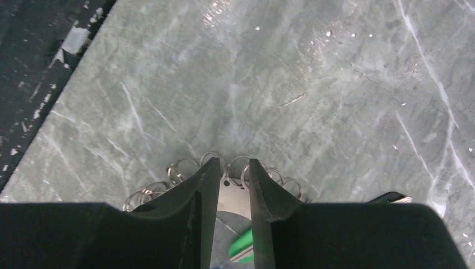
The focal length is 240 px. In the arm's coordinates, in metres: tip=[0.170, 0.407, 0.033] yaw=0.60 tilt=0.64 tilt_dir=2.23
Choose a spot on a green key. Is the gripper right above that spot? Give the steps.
Green key: at (243, 246)
Spot straight below the gripper: (235, 151)
Gap right in the image ≈ 0.007 m
Gap up in the image ≈ -0.077 m
Image right, in the arm's axes = (cos(yaw), sin(yaw)) = (cos(0.60), sin(0.60)) = (0.825, 0.565)
Image up, in the arm's axes = (-sin(yaw), cos(yaw)) = (-0.565, 0.825)
Move = gap right × image right + gap up × image up = 0.007 × (0.825, 0.565) + (-0.077) × (-0.565, 0.825) = (0.049, -0.060) m
New position = tip + move = (0.170, 0.407) + (0.049, -0.060) = (0.219, 0.347) m
Length of the move = √(0.049² + (-0.060)²) = 0.077 m
Lined up (within 0.02 m)? 0.077 ≥ 0.02, so no
